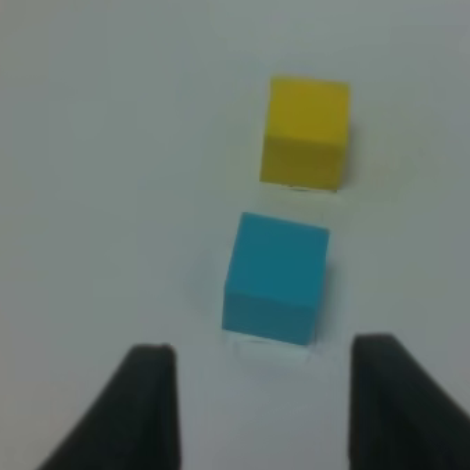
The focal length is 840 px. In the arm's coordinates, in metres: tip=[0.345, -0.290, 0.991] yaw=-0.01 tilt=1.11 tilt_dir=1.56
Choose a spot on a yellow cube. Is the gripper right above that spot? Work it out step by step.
Yellow cube: at (307, 132)
Where the gripper would land: below the picture
Offset right in the picture ≈ 0.046 m
Offset up in the picture ≈ 0.227 m
Picture right, in the arm's axes = (cos(yaw), sin(yaw)) = (cos(-0.01), sin(-0.01)) = (1.000, -0.010)
Picture up, in the arm's axes = (-sin(yaw), cos(yaw)) = (0.010, 1.000)
Move = offset right × picture right + offset up × picture up = 0.046 × (1.000, -0.010) + 0.227 × (0.010, 1.000) = (0.048, 0.227) m
New position = tip + move = (0.345, -0.290) + (0.048, 0.227) = (0.393, -0.063) m
Distance to move = √(0.048² + 0.227²) = 0.232 m
Lined up (within 0.02 m)? 0.232 ≥ 0.02, so no
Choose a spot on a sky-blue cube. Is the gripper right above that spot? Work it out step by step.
Sky-blue cube: at (277, 276)
Where the gripper would land: below the picture
Offset right in the picture ≈ 0.028 m
Offset up in the picture ≈ 0.147 m
Picture right, in the arm's axes = (cos(yaw), sin(yaw)) = (cos(-0.01), sin(-0.01)) = (1.000, -0.010)
Picture up, in the arm's axes = (-sin(yaw), cos(yaw)) = (0.010, 1.000)
Move = offset right × picture right + offset up × picture up = 0.028 × (1.000, -0.010) + 0.147 × (0.010, 1.000) = (0.029, 0.147) m
New position = tip + move = (0.345, -0.290) + (0.029, 0.147) = (0.374, -0.143) m
Distance to move = √(0.029² + 0.147²) = 0.150 m
Lined up (within 0.02 m)? 0.150 ≥ 0.02, so no
